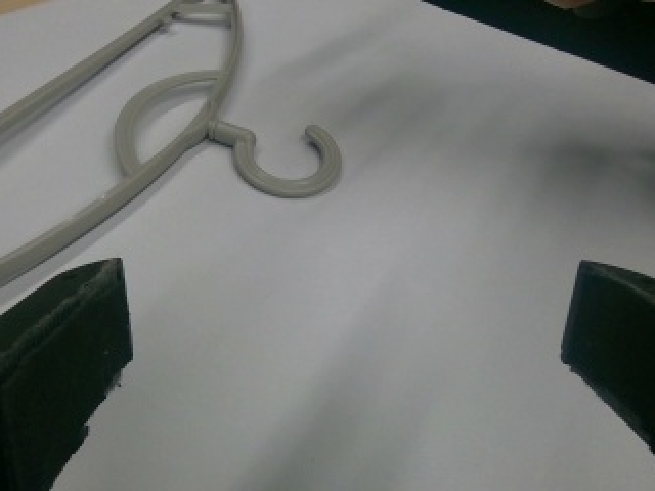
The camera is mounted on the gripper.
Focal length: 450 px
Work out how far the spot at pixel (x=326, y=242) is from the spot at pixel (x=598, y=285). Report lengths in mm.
It's about 165 millimetres.

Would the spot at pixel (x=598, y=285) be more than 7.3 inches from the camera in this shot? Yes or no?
no

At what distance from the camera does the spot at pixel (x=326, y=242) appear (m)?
That's 0.241 metres.

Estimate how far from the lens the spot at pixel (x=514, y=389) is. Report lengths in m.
Depth: 0.204 metres.

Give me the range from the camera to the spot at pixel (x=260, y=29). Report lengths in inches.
Close to 15.0 inches.

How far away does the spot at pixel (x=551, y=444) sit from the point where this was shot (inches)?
7.5 inches.

